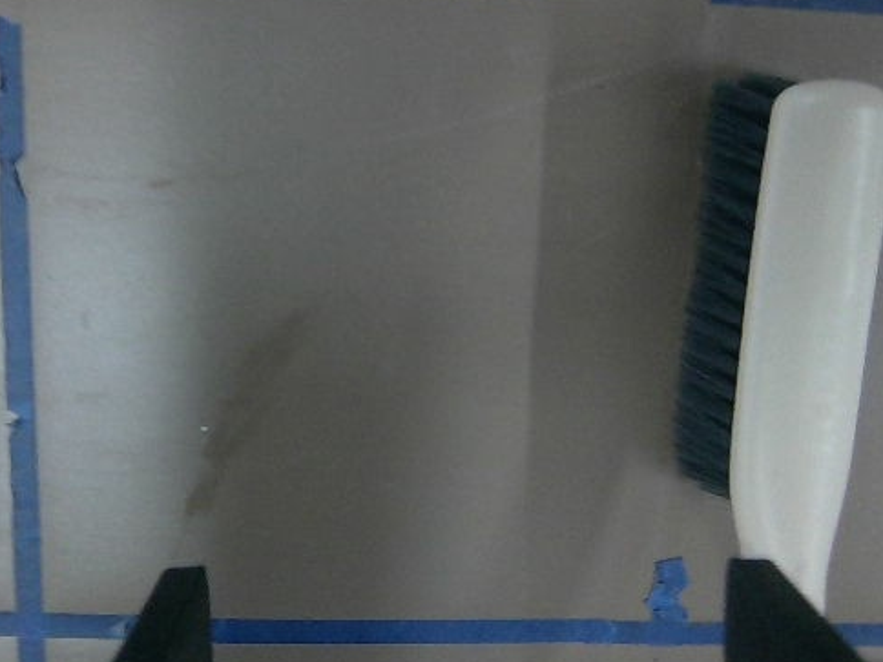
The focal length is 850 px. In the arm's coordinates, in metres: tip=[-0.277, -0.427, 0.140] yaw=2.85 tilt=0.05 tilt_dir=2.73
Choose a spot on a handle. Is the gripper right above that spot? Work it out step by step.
Handle: at (834, 128)
Going straight down, the gripper lands at: (412, 392)
Error right in the image ≈ 0.125 m
Error up in the image ≈ 0.090 m
Image right, in the arm's axes = (cos(yaw), sin(yaw)) = (cos(2.85), sin(2.85)) = (-0.958, 0.287)
Image up, in the arm's axes = (-sin(yaw), cos(yaw)) = (-0.287, -0.958)
Move = error right * image right + error up * image up = 0.125 * (-0.958, 0.287) + 0.090 * (-0.287, -0.958) = (-0.146, -0.050) m
New position = tip + move = (-0.277, -0.427) + (-0.146, -0.050) = (-0.423, -0.477) m
Length of the move = sqrt((-0.146)^2 + (-0.050)^2) = 0.154 m
Lined up (within 0.02 m)? 0.154 >= 0.02, so no
